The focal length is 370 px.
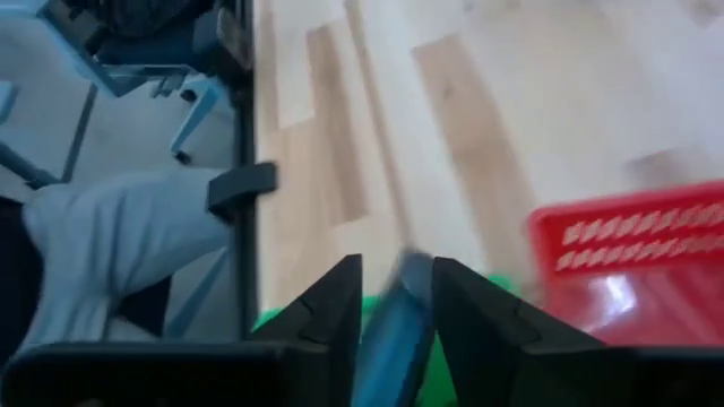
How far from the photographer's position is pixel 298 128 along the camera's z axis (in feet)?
0.972

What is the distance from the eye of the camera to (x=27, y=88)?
241.9cm

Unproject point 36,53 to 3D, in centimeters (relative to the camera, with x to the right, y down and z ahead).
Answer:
(-234.2, -108.2, 261.7)

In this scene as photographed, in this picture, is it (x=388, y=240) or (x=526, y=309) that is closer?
(x=526, y=309)

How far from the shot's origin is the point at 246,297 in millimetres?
240

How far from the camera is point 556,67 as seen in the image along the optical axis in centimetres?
24.9

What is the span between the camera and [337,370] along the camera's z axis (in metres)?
0.065

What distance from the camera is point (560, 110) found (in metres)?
0.234

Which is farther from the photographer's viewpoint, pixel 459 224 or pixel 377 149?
pixel 377 149

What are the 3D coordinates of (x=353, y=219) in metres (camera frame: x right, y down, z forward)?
(-0.006, 0.010, 0.243)

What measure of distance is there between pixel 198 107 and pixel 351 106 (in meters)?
1.503

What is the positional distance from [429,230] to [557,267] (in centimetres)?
7.2

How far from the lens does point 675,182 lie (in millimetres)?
194

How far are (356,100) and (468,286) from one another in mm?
234

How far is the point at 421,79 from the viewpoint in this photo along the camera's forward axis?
0.921ft

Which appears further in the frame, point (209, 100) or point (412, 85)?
point (209, 100)

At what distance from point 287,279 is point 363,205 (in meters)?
0.069

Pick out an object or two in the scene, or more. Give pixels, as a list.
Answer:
- slim tube (390, 329)
